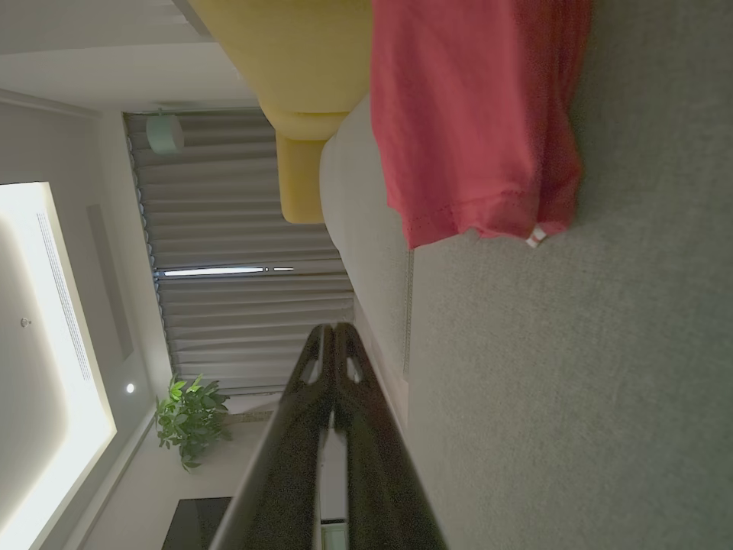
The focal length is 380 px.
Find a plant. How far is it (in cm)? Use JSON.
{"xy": [192, 411], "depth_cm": 332.4}
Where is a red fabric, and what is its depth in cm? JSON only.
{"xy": [476, 58], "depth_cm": 15.4}
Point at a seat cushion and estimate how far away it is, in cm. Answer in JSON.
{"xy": [381, 295], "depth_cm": 67.9}
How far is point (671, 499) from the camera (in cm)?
11.5
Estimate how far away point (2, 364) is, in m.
2.415
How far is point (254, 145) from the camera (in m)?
3.405
